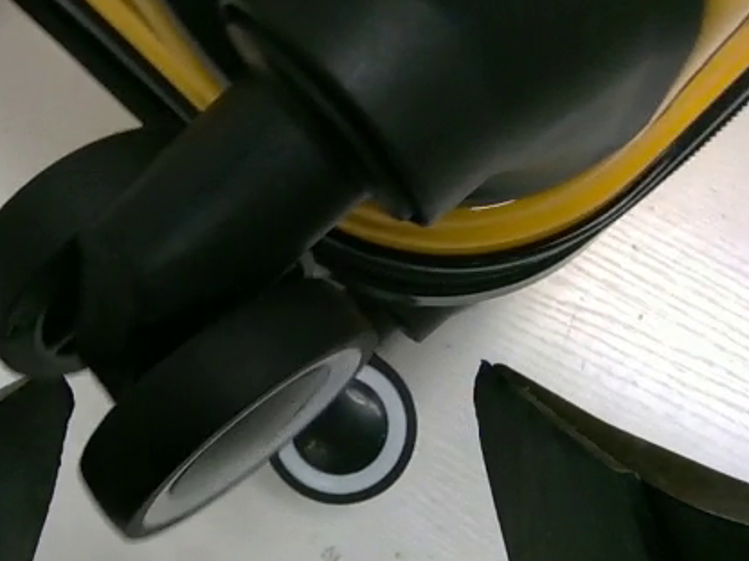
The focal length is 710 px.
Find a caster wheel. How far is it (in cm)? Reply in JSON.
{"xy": [353, 452], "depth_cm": 27.5}
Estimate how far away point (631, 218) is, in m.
0.282
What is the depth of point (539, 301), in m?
0.284
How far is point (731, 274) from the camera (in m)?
0.274
